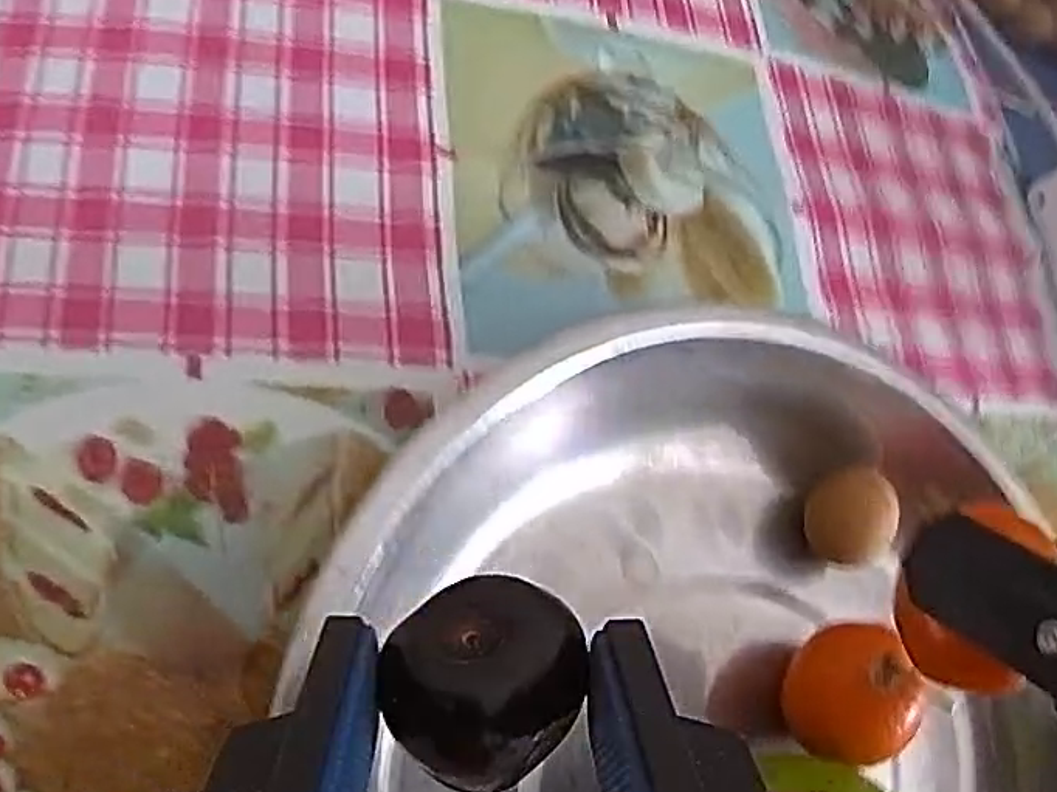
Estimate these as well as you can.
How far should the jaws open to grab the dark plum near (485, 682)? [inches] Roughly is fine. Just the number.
1
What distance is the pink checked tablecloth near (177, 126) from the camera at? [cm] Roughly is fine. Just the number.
22
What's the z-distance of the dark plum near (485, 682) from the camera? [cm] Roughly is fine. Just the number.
12
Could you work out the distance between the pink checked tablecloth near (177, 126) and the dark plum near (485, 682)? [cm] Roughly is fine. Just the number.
17
